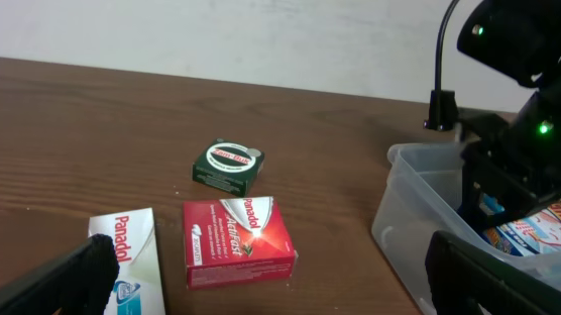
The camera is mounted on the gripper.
Which side edge of the image, left or right, would the white box at pixel (136,294) reach if pushed sideways along the longest route out? Right.
Pushed sideways the long way to the frame's border, which border does the white box at pixel (136,294) hit, right or left? Right.
